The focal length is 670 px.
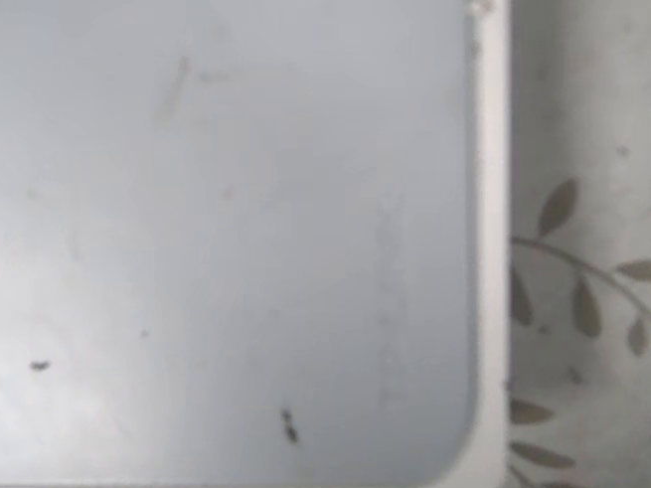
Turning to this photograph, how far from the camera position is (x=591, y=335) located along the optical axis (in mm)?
89

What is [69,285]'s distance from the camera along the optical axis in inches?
2.64

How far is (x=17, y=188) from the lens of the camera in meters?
0.07

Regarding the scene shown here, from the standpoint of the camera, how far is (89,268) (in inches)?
2.63

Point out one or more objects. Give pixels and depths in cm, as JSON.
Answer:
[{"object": "switch", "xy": [153, 119], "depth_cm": 6.6}]

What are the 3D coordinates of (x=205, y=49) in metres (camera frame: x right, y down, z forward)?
(-0.012, -0.017, 0.065)

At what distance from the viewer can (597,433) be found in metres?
0.09

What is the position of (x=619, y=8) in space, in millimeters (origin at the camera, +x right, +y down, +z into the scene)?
(33, -25, 83)

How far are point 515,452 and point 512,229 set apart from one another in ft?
0.09

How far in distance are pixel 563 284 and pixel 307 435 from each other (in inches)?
1.58

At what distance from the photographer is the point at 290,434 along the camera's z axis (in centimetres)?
6.7

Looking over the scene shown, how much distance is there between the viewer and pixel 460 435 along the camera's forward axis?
66mm

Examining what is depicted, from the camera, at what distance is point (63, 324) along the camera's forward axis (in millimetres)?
67
